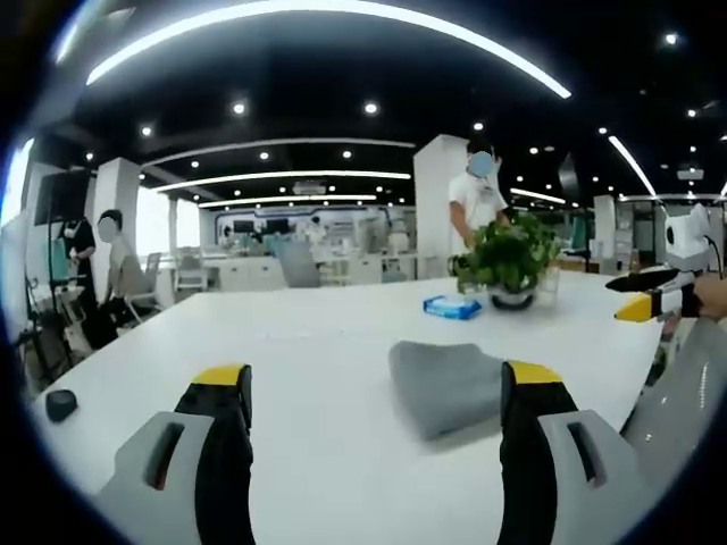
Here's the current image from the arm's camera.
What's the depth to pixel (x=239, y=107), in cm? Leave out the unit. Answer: 218.7
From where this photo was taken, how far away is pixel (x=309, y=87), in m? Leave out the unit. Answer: 2.470
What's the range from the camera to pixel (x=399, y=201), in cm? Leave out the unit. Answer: 564.8
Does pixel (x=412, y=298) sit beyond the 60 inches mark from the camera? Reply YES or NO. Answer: NO.
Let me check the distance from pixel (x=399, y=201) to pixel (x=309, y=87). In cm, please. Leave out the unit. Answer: 359.5
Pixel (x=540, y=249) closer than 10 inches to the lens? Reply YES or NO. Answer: NO.
